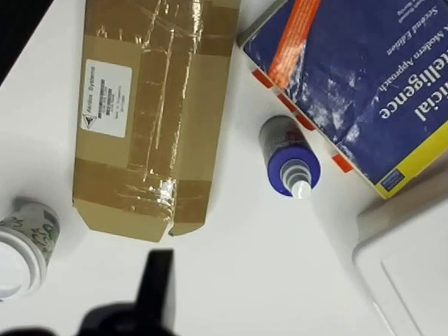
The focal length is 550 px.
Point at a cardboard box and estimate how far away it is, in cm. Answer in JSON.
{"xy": [157, 109], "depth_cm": 57.2}
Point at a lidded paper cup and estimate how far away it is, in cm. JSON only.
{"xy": [13, 250], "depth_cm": 55.9}
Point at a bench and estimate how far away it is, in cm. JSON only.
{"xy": [258, 281], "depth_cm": 71.1}
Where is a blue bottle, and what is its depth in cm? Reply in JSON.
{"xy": [287, 154], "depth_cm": 50.8}
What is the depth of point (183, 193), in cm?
60.5
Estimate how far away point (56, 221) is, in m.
0.670
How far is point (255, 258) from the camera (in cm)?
69.8
